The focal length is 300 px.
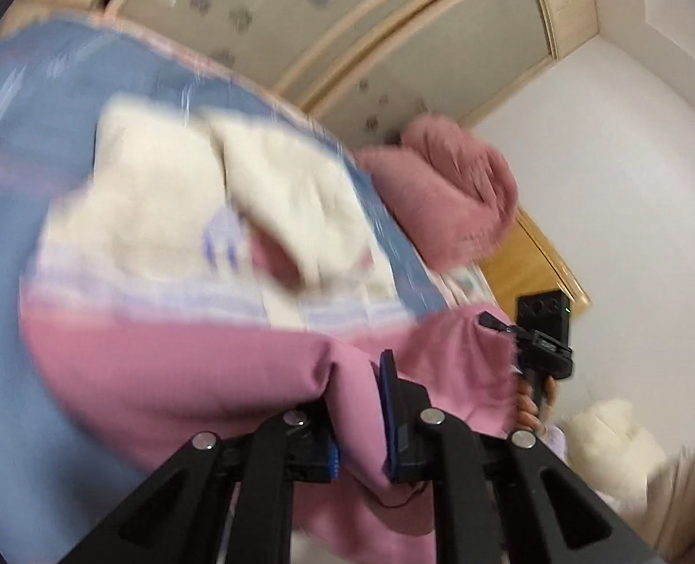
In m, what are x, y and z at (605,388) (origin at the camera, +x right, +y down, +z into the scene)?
(1.287, 0.530, 1.023)

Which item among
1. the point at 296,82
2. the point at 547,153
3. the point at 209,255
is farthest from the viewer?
the point at 547,153

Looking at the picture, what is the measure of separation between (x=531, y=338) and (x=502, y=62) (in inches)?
67.86

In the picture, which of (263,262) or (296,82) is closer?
(263,262)

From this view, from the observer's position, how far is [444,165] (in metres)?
1.099

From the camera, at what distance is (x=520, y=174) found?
4.594 feet

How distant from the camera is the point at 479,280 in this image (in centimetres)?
130.9

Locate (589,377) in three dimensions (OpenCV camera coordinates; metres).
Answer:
(1.201, 0.475, 1.090)

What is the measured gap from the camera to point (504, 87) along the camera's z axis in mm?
1362

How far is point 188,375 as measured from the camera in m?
0.095

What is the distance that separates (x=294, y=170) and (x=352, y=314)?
8.93 inches

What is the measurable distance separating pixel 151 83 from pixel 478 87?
161.5 cm

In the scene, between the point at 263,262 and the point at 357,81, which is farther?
the point at 357,81

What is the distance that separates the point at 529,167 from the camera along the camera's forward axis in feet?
4.501

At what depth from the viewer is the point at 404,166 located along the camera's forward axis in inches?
45.90

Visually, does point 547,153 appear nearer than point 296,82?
No

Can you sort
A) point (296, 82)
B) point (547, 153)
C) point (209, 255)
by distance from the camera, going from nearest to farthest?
point (209, 255) → point (296, 82) → point (547, 153)

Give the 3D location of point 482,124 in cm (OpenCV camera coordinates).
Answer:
(81.2, -97.3, 153.9)

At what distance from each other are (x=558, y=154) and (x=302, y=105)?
1376 mm

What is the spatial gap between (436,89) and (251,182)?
142.5 cm

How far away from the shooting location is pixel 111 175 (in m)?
0.219

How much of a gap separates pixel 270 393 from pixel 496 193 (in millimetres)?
1243

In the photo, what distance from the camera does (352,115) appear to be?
4.237 feet
